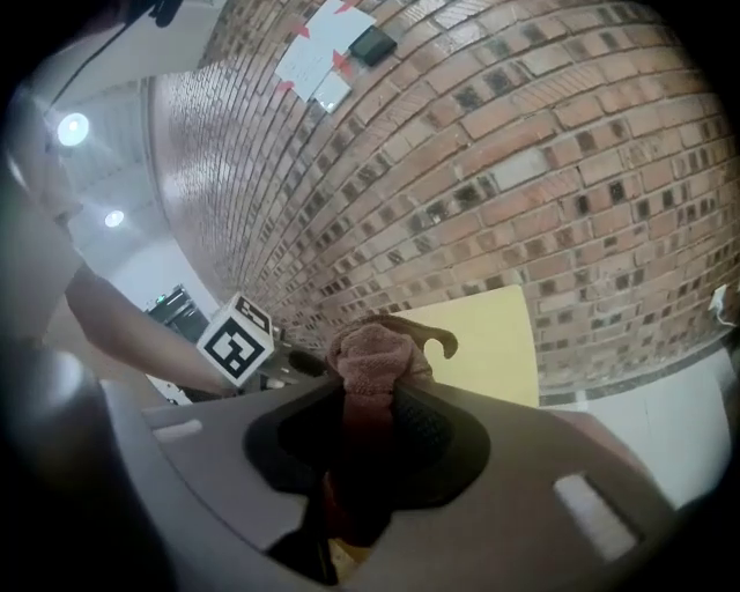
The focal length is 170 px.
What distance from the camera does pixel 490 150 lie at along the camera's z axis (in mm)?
257

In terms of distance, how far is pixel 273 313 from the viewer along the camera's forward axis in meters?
1.503

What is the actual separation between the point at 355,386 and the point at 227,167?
117.0cm

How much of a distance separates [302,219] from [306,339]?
3.612ft

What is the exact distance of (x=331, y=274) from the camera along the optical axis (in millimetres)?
733

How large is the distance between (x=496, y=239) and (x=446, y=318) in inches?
9.47

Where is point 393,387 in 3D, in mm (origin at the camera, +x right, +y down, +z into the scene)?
(12, 51, 83)

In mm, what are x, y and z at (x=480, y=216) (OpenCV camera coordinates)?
(252, -168, 348)

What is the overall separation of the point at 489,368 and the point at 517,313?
0.471ft

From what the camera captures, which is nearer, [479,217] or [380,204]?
[479,217]

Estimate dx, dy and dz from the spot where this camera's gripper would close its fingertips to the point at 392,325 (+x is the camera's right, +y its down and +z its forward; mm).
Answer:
(22, -28, 11)

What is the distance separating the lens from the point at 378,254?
21.86 inches

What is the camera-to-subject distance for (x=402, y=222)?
1.482 feet

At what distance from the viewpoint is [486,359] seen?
28.3 cm

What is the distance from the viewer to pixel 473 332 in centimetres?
35.7

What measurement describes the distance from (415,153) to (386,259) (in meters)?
0.311

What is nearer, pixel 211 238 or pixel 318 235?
pixel 318 235

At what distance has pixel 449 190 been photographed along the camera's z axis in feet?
1.145

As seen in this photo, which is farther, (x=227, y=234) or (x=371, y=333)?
(x=227, y=234)

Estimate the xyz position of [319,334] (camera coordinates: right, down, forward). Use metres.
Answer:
(-0.366, 0.325, 1.200)

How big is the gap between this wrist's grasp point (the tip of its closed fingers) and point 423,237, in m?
0.420

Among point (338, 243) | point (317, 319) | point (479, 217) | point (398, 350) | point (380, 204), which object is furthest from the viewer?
point (317, 319)

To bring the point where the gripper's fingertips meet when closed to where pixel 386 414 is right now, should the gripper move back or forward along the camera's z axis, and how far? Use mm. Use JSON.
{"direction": "back", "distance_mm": 25}

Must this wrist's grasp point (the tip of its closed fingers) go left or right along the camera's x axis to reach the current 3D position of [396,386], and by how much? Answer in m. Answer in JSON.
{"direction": "right", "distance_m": 0.020}

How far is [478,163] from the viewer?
0.934ft

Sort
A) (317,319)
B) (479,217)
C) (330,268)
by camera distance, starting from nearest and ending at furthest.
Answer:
(479,217), (330,268), (317,319)

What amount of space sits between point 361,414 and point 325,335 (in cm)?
114.7
